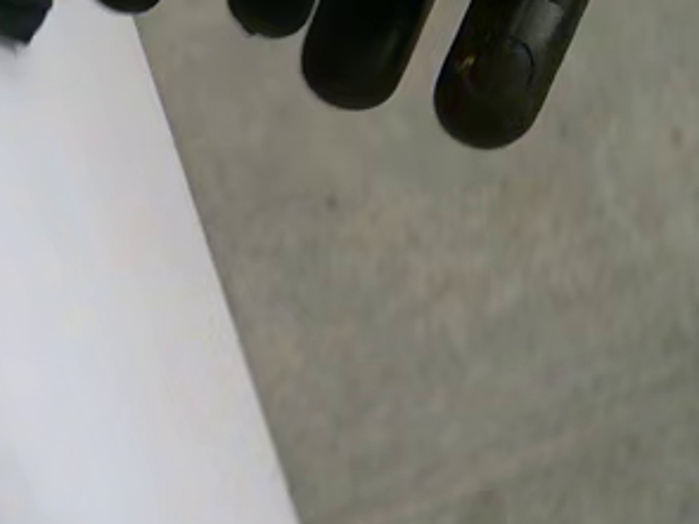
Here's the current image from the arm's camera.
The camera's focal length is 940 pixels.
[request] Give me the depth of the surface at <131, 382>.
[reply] 470 mm
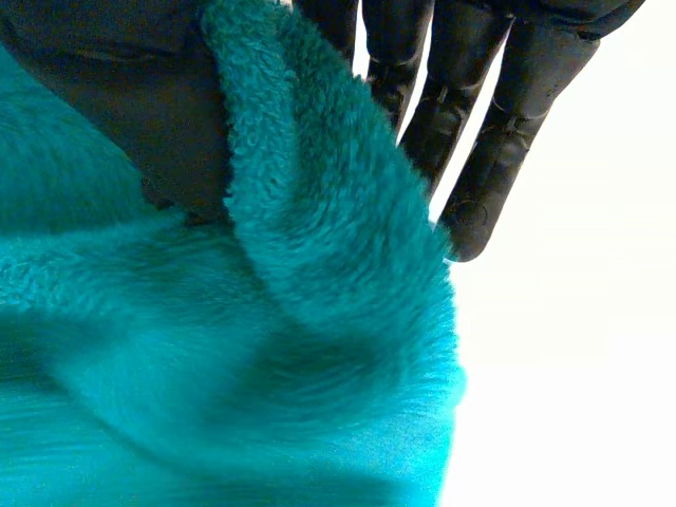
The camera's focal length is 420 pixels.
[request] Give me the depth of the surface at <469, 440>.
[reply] 245 mm
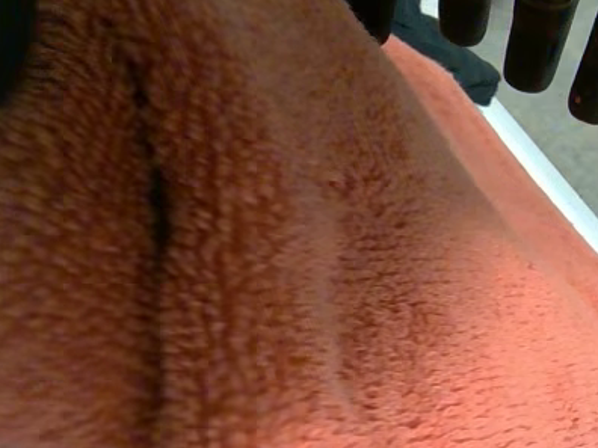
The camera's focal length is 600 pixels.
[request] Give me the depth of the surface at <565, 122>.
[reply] 782 mm
